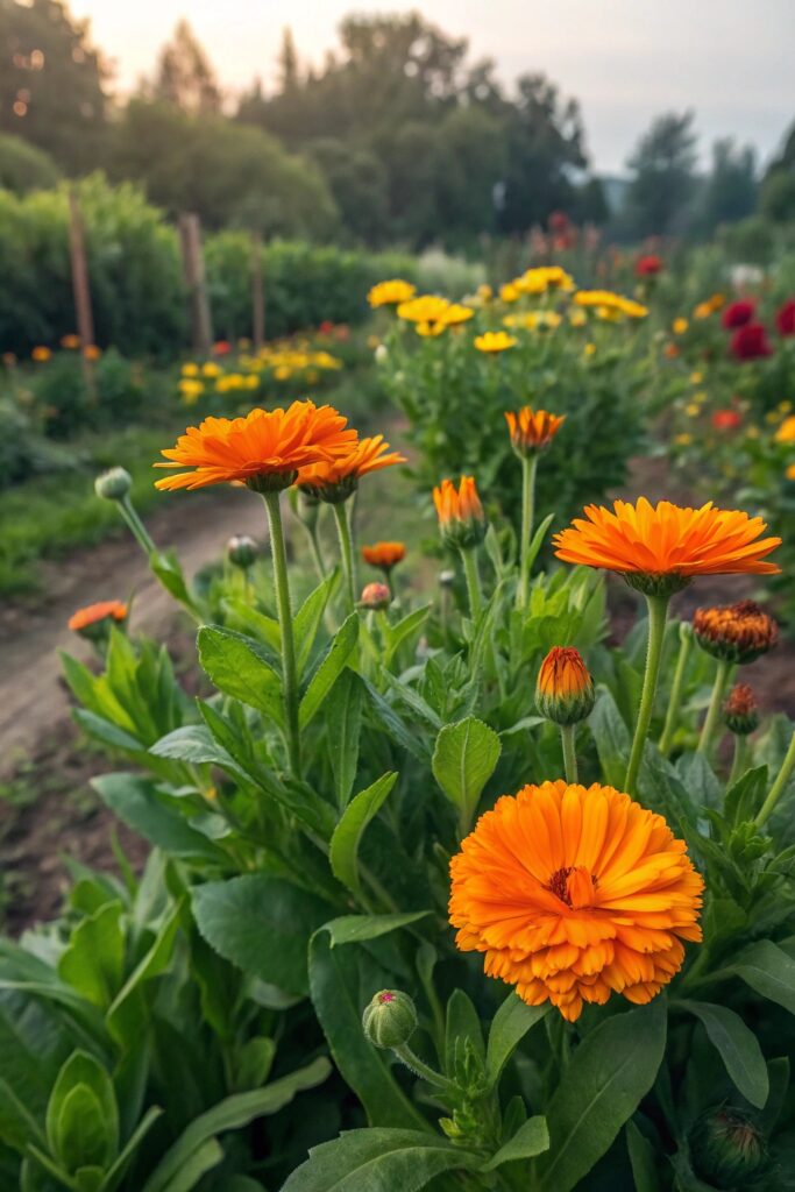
**Question:** I want to know how far the green leaf at <347, 1035> is from the camera.
**Answer:** 0.412 m

**Question:** Please tell me the depth of the green stem at <285, 631> as seen from the camera.
**Answer:** 0.381 m

**Question:** Which is the more distant of pixel <520, 957> and pixel <428, 922>?
**Answer:** pixel <428, 922>

**Question:** What depth would a depth sensor at the camera report for the large orange flower at <576, 895>?
**Answer:** 0.361 m

